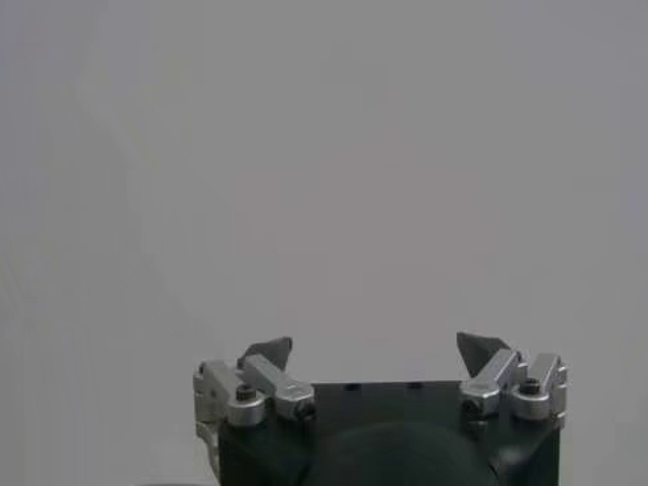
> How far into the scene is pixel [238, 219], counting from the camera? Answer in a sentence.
Relative to the camera, pixel [238, 219] sits at a depth of 67.3 cm.
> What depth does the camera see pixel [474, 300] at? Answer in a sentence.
From where the picture was taken, pixel [474, 300] is about 57.5 cm away.
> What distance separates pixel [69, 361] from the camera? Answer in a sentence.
Pixel [69, 361] is at a depth of 71.5 cm.
